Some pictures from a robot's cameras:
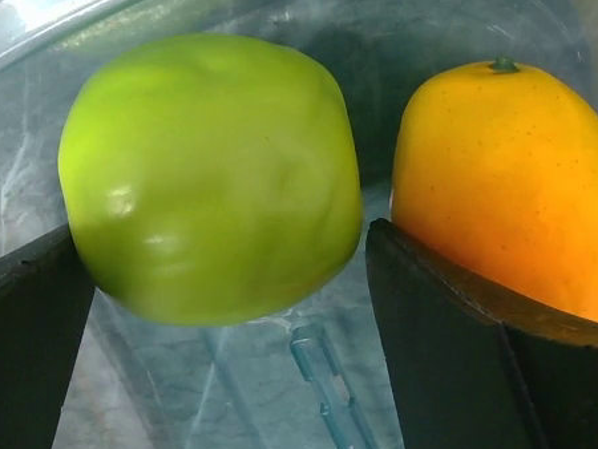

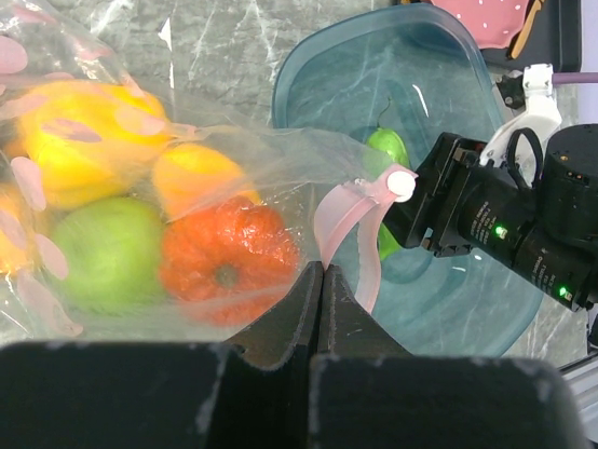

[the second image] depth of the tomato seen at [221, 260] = 0.255 m
